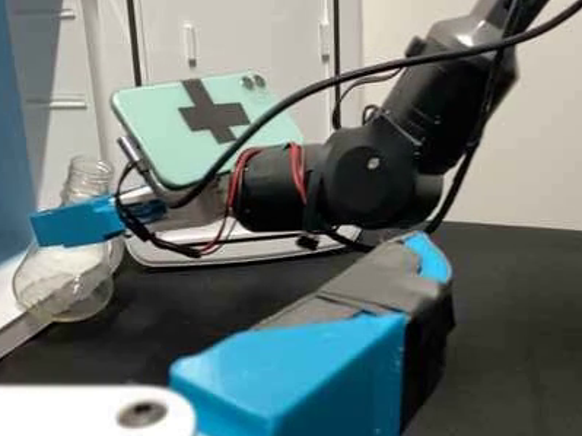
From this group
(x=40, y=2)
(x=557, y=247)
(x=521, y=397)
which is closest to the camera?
(x=521, y=397)

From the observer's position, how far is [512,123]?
81.1cm

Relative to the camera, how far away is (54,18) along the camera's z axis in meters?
0.635

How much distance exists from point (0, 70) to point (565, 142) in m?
0.645

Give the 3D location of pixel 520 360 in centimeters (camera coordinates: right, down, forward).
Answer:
(18.7, 11.7, 53.3)

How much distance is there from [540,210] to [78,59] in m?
0.585

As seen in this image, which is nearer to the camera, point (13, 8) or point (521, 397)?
point (521, 397)

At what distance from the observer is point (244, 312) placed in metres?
0.626

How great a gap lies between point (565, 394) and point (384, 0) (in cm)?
52.2

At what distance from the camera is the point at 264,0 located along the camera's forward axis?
0.665 m

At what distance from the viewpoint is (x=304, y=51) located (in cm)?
69.0

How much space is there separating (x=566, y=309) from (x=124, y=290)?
436 mm

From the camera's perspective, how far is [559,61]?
774mm

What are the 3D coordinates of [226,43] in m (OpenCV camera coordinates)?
(-0.066, -0.182, 0.672)

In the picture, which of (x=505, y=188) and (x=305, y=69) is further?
(x=505, y=188)

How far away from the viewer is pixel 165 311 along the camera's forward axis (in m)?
0.633

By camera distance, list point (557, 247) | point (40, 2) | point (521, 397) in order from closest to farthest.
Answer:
point (521, 397) < point (40, 2) < point (557, 247)

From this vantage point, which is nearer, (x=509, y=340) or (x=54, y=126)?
(x=509, y=340)

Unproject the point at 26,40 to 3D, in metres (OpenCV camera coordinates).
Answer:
(-0.255, -0.173, 0.646)

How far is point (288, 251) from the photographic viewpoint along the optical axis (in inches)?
29.40

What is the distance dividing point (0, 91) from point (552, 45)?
2.015ft

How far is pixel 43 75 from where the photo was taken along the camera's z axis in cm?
65.5

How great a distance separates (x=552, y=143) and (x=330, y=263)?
1.074 ft
